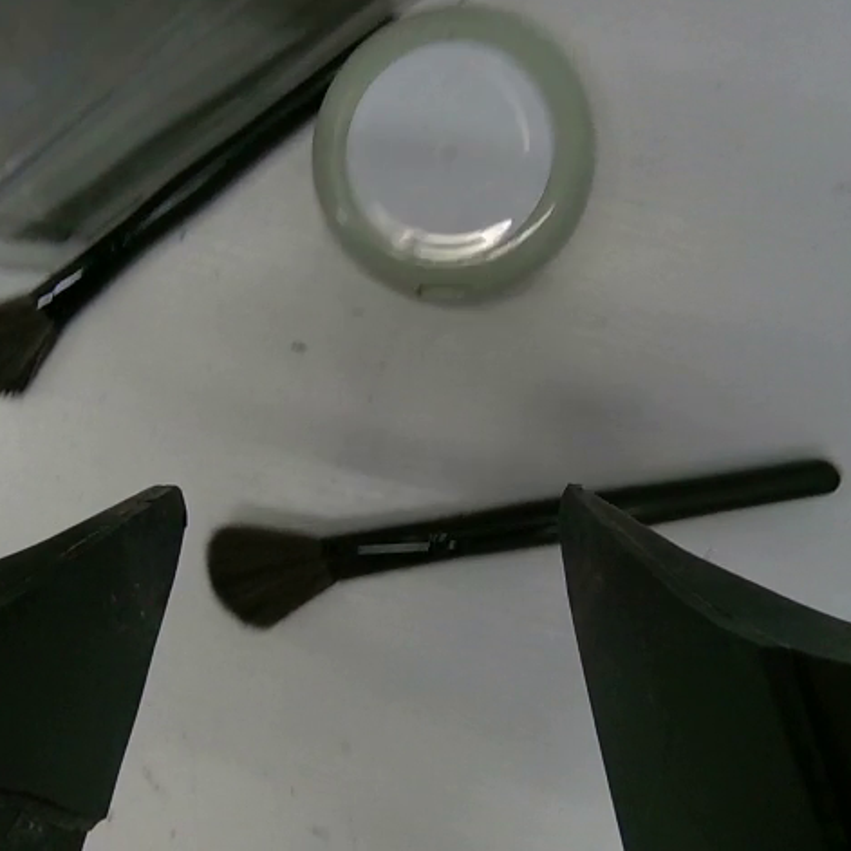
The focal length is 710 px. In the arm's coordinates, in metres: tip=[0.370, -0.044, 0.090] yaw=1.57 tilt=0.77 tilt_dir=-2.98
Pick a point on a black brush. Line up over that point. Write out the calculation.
Black brush: pixel (526, 519)
Where the gripper would land: (418, 449)
Error right in the picture ~ 0.034 m
Error up in the picture ~ -0.019 m
Picture right, in the arm's axes = (cos(yaw), sin(yaw)) = (cos(1.57), sin(1.57)) = (0.001, 1.000)
Picture up, in the arm's axes = (-sin(yaw), cos(yaw)) = (-1.000, 0.001)
Move = error right * picture right + error up * picture up = 0.034 * (0.001, 1.000) + (-0.019) * (-1.000, 0.001) = (0.019, 0.034) m
New position = tip + move = (0.370, -0.044) + (0.019, 0.034) = (0.389, -0.010) m
Length of the move = sqrt(0.019**2 + 0.034**2) = 0.039 m
Lined up to begin with (within 0.02 m)? 0.039 >= 0.02, so no
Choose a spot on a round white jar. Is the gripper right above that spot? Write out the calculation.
Round white jar: pixel (452, 145)
Where the gripper would land: (418, 449)
Error right in the picture ~ 0.012 m
Error up in the picture ~ 0.084 m
Picture right, in the arm's axes = (cos(yaw), sin(yaw)) = (cos(1.57), sin(1.57)) = (0.001, 1.000)
Picture up, in the arm's axes = (-sin(yaw), cos(yaw)) = (-1.000, 0.001)
Move = error right * picture right + error up * picture up = 0.012 * (0.001, 1.000) + 0.084 * (-1.000, 0.001) = (-0.084, 0.012) m
New position = tip + move = (0.370, -0.044) + (-0.084, 0.012) = (0.286, -0.032) m
Length of the move = sqrt((-0.084)**2 + 0.012**2) = 0.085 m
Lined up (within 0.02 m)? 0.085 >= 0.02, so no
